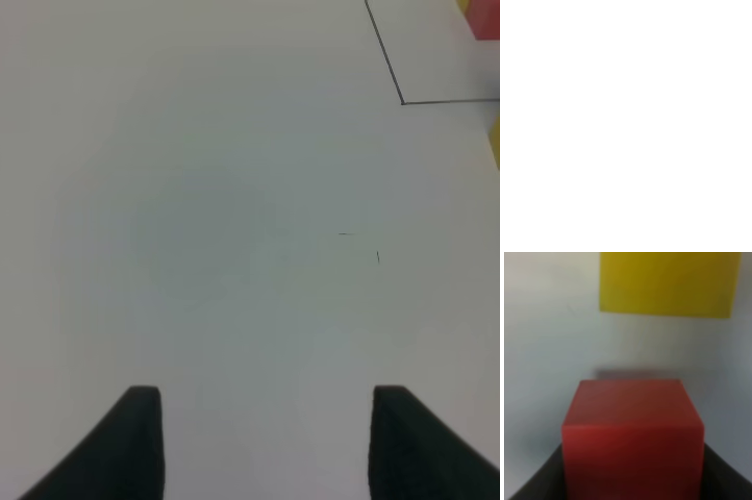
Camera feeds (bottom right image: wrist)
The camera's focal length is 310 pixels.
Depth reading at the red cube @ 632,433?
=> Estimated at 0.097 m.
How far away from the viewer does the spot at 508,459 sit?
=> Close to 0.146 m.
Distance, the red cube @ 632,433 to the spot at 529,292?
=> ~0.069 m
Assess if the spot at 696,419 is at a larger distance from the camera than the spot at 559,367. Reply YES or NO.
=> NO
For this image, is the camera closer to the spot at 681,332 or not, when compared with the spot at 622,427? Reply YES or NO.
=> NO
